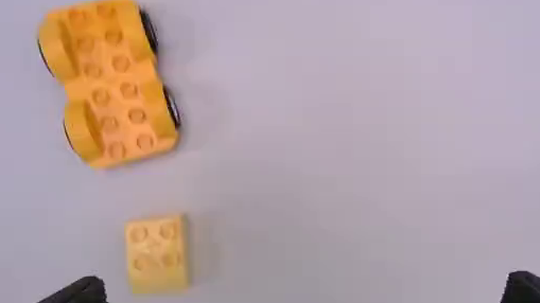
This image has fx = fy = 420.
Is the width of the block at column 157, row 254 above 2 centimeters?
yes
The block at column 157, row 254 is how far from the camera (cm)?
~23.8 centimeters
